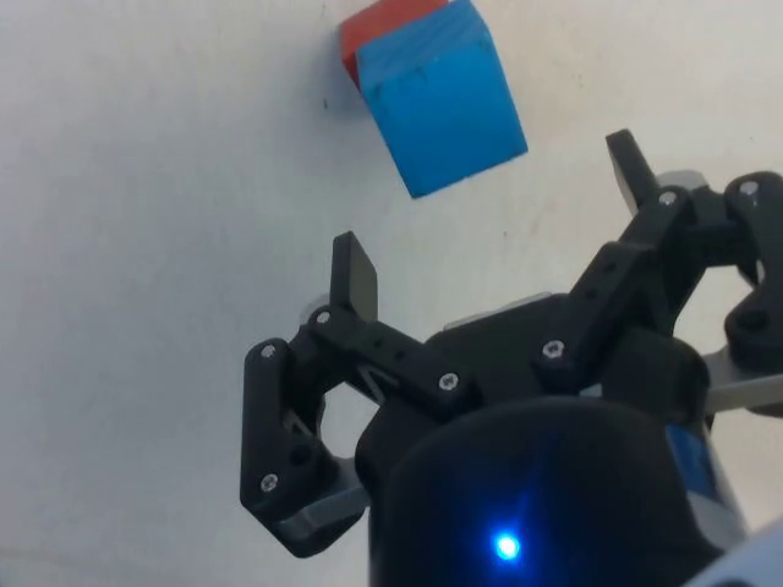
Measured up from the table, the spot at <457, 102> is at 4.2 in.
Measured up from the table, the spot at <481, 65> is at 4.3 in.
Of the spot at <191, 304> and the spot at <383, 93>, the spot at <191, 304> is lower.
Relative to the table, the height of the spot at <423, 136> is 4.2 in.
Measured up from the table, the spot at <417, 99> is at 4.2 in.
